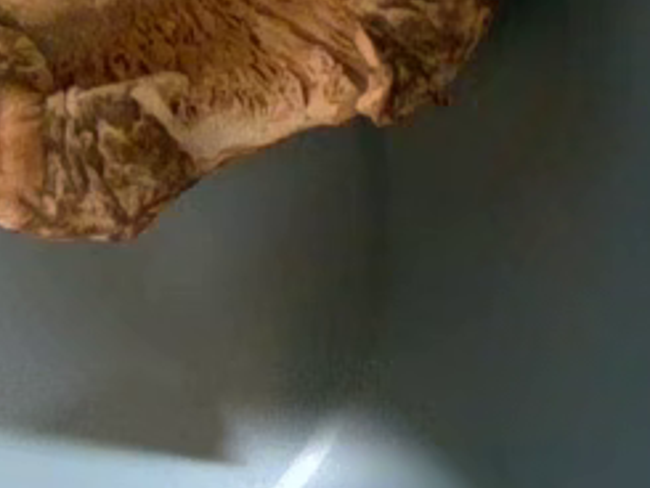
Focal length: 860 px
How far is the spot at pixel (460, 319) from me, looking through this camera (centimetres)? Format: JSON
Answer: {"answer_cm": 10.3}
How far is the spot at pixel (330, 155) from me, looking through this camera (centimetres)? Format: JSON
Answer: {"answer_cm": 10.6}
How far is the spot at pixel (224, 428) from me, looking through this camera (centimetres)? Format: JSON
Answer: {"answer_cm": 12.3}
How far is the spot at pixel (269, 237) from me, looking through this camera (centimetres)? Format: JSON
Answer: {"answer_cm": 11.2}
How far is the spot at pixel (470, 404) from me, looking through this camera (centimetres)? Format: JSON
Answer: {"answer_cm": 10.3}
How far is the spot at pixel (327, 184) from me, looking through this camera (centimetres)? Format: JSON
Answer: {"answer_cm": 10.8}
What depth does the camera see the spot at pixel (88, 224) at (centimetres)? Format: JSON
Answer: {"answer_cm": 7.7}
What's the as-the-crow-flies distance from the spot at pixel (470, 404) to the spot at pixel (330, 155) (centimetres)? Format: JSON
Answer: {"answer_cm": 3.5}
